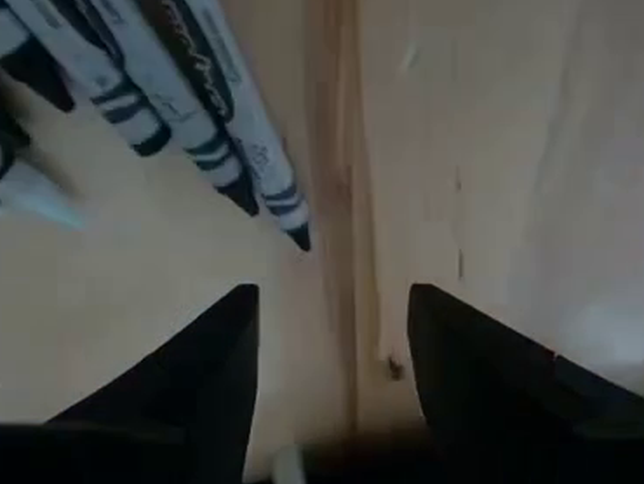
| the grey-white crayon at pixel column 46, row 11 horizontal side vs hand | left |
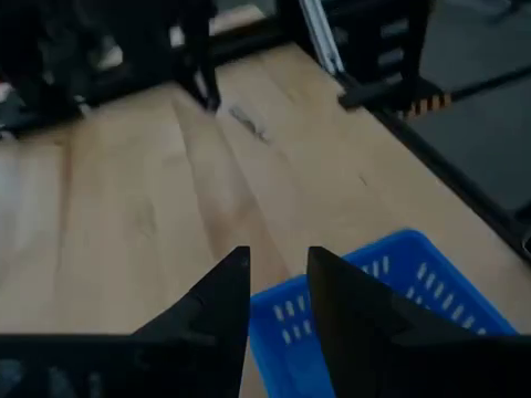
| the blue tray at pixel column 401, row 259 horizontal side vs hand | right |
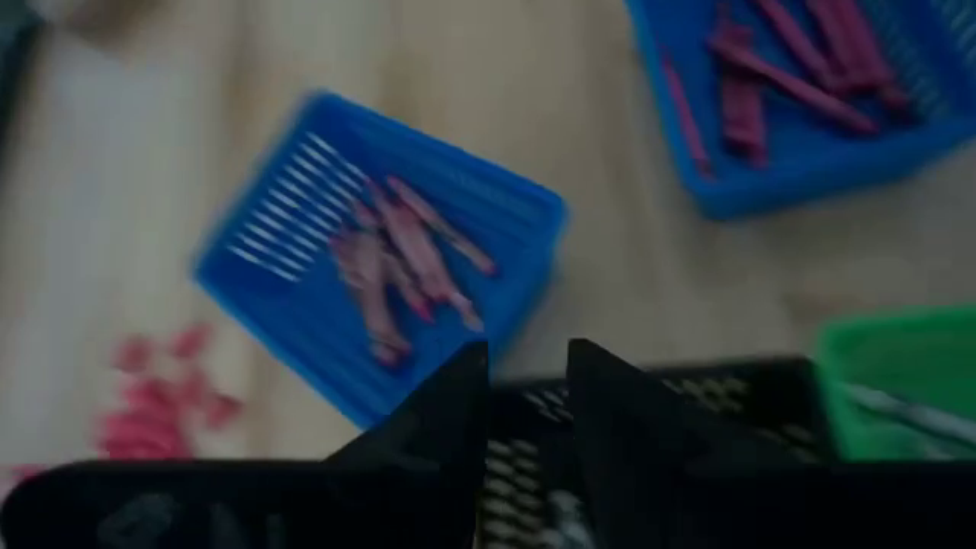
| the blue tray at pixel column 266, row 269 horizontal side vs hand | left |
